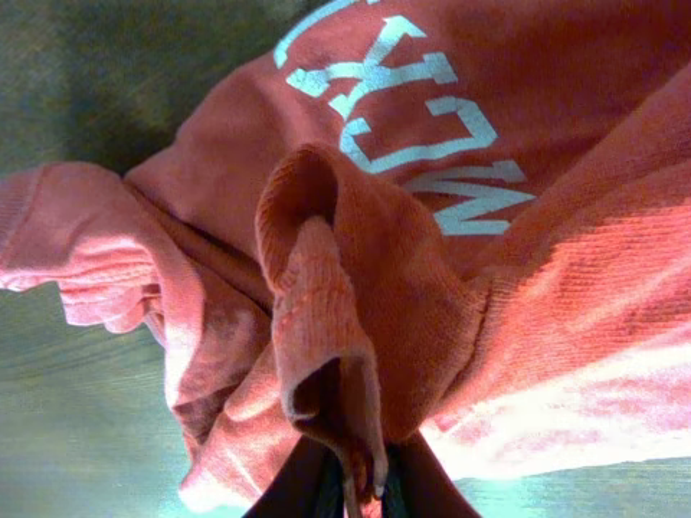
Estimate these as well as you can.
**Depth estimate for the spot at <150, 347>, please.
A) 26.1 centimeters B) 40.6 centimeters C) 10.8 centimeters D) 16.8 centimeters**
A)

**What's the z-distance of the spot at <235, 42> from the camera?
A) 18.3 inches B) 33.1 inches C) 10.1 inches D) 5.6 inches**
D)

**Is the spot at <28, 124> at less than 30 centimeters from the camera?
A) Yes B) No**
A)

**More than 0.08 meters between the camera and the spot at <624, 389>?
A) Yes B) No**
A)

